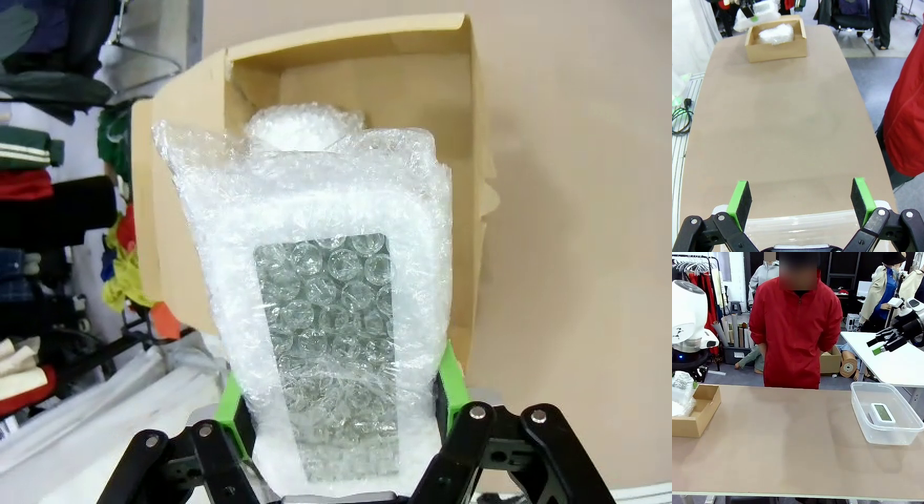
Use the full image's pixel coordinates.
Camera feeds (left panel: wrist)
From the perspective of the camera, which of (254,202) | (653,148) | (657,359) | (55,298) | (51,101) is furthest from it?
(55,298)

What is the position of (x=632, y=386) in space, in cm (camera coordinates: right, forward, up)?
(28.3, 27.5, -12.3)

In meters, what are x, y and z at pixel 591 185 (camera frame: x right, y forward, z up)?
(0.210, 0.264, 0.060)

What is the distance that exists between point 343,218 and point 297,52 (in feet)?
0.730

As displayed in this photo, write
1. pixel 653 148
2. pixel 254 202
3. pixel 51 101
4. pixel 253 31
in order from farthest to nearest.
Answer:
pixel 51 101, pixel 253 31, pixel 653 148, pixel 254 202

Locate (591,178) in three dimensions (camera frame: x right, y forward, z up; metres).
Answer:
(0.209, 0.262, 0.066)

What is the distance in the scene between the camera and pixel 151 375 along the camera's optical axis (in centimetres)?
162.9

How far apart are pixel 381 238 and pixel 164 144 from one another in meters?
0.075

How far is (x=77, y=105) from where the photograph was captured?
128.3 centimetres

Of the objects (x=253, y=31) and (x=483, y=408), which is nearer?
(x=483, y=408)

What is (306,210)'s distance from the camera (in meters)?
0.100

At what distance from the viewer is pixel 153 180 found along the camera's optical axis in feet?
1.260

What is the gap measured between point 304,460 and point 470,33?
0.264 meters

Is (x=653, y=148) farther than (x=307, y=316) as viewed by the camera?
Yes

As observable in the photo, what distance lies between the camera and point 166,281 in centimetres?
38.4

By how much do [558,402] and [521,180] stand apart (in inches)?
8.36

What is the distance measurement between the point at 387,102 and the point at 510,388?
0.284m

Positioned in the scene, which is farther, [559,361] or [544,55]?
[559,361]

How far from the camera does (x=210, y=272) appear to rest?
0.105 m

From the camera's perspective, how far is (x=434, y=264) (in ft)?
0.349

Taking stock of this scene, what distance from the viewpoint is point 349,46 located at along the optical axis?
0.836 feet

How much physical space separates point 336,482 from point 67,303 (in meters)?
2.431

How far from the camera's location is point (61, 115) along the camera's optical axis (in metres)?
1.342
